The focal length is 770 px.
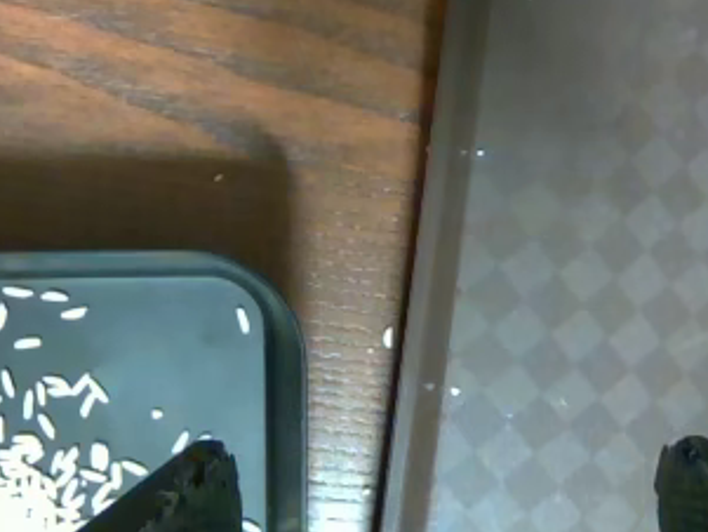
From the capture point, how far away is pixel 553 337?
21.8cm

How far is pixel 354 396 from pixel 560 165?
0.288 feet

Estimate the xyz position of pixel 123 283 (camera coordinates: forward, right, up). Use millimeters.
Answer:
(207, -59, -4)

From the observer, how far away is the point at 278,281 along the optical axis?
0.699ft

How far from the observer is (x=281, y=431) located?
0.702 ft

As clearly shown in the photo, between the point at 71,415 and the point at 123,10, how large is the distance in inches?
4.15

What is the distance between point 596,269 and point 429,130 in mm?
63

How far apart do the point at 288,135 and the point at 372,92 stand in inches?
1.03

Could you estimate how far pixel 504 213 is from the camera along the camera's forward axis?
214mm

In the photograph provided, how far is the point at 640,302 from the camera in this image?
0.219 meters

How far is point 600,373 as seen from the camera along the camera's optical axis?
0.220 meters

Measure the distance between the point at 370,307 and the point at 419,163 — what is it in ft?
0.139

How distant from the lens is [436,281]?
21.4cm

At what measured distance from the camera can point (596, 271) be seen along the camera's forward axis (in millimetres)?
217

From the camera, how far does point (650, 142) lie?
0.215 m

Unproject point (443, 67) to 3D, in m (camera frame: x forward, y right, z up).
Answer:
(0.210, 0.025, 0.056)

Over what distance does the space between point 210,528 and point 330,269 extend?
0.394ft

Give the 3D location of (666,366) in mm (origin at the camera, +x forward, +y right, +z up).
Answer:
(221, 93, -30)
